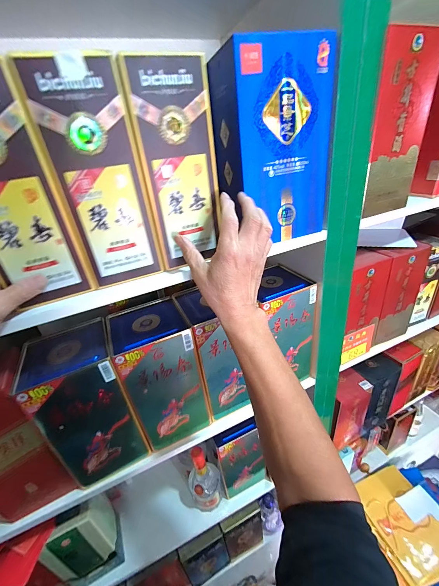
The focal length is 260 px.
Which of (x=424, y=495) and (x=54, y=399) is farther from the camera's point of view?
(x=424, y=495)

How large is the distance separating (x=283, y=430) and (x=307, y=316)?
307 mm

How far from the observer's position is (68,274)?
0.350 meters

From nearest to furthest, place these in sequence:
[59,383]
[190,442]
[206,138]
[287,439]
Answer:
[287,439] < [206,138] < [59,383] < [190,442]

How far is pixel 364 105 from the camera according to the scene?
0.414m

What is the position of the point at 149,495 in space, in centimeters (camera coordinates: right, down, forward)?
(-21.7, 62.7, 80.6)

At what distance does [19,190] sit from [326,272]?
19.93 inches

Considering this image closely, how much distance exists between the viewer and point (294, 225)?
45.8cm

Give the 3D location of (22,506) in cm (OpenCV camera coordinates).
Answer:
(-35.7, 38.7, 47.2)

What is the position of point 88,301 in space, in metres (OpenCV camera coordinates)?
(-0.187, 0.012, 0.372)

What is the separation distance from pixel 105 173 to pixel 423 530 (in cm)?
153.8

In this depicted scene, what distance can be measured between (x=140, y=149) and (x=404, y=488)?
1.526 meters

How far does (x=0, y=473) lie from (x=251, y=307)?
48.6 centimetres

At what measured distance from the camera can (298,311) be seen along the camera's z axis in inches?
21.97

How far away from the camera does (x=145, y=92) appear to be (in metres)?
0.302

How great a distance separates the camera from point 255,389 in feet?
1.119

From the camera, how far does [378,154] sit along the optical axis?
460mm

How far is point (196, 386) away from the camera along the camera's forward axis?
0.526m

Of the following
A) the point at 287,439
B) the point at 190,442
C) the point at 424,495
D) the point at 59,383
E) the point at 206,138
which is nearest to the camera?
the point at 287,439

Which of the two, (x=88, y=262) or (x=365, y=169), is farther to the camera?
(x=365, y=169)

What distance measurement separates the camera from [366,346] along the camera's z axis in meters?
0.720

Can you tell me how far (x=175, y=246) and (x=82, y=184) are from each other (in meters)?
0.139

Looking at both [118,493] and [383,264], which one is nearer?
[383,264]
